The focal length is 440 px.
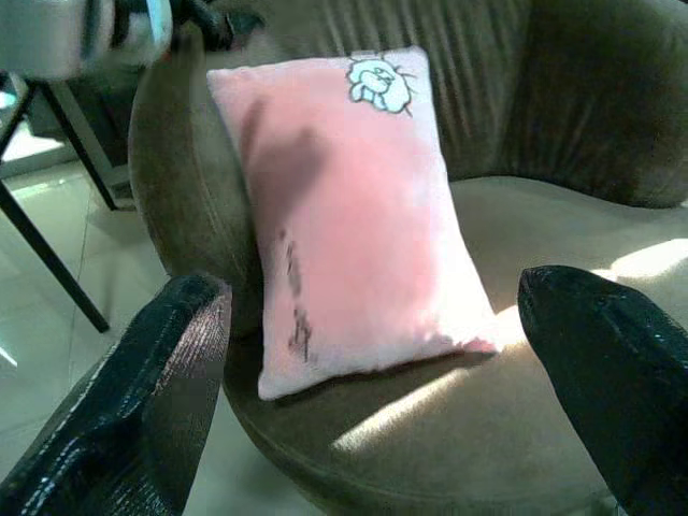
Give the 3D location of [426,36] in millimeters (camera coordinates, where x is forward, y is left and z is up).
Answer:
(710, -136, 358)

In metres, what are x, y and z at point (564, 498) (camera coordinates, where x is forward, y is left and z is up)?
(0.465, -0.236, -0.257)

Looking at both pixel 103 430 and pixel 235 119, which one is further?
pixel 235 119

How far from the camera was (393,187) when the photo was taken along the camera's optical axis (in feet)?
1.609

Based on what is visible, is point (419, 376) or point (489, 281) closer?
point (419, 376)

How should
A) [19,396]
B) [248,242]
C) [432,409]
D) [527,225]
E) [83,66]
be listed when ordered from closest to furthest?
[83,66]
[432,409]
[248,242]
[527,225]
[19,396]

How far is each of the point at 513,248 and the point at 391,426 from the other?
316mm

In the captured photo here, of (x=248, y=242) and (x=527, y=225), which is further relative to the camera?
(x=527, y=225)

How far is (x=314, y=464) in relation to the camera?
0.475m

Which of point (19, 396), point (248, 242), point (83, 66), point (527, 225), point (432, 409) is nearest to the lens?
point (83, 66)

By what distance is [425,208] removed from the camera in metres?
0.499

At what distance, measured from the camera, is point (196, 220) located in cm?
51.2

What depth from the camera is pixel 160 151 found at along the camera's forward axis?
1.694ft

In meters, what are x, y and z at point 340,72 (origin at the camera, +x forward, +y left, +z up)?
(0.511, 0.003, 0.215)

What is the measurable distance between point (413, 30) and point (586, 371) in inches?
29.08

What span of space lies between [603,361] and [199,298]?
71 mm

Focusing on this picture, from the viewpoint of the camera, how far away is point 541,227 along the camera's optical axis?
26.42 inches

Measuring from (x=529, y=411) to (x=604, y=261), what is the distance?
0.259 m

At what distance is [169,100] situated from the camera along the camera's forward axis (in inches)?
21.22

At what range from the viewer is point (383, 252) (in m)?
0.480

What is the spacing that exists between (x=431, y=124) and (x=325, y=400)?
1.160 feet

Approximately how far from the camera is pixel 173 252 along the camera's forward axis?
52.3cm

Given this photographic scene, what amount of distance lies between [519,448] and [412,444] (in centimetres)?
11.0
